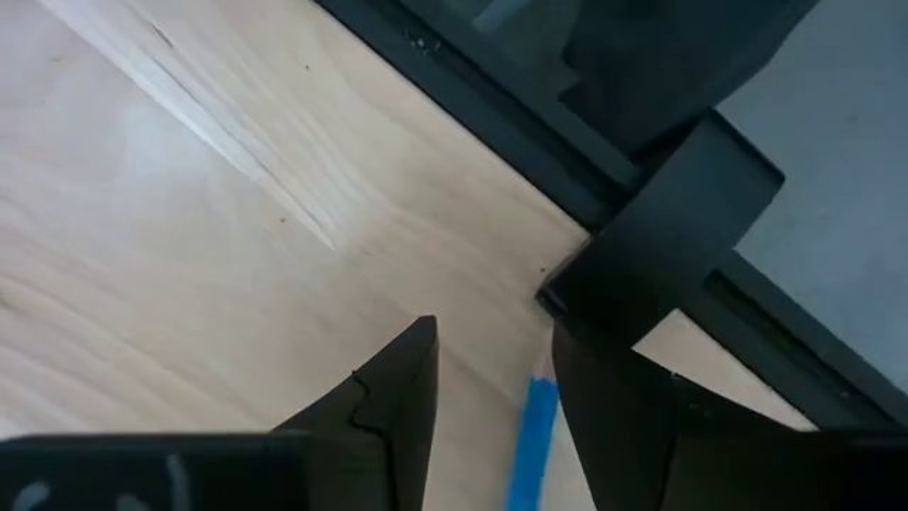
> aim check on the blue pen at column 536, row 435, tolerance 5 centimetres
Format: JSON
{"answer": true}
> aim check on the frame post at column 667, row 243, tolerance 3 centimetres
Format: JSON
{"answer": false}
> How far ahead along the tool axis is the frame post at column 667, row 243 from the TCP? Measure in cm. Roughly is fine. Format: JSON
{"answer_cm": 1}
